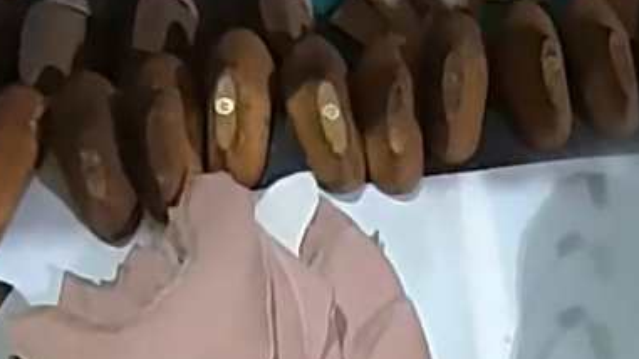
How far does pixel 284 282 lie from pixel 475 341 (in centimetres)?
14.3

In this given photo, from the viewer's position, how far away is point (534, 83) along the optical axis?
2.238 ft

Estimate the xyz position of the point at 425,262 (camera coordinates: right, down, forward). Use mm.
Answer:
(74, 58, 650)

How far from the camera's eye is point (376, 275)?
612mm

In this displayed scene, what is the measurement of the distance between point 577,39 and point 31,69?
43.8 centimetres

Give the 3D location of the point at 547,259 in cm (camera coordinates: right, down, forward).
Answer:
(16.0, 5.6, 64.7)

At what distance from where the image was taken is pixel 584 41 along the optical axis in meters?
0.70

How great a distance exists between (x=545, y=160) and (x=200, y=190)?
25.2 cm

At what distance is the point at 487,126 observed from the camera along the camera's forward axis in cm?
70.9

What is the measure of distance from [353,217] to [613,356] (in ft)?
0.66

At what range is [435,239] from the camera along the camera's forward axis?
2.164ft

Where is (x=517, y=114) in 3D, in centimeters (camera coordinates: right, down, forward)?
(14.9, -4.9, 69.6)

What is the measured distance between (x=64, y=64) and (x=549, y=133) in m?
0.41

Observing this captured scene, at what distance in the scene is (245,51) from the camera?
0.73m

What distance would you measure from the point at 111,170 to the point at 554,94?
313mm

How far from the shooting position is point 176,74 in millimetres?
725

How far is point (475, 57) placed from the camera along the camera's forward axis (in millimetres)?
703

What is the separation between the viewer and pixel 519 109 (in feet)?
2.28

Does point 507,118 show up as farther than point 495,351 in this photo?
Yes
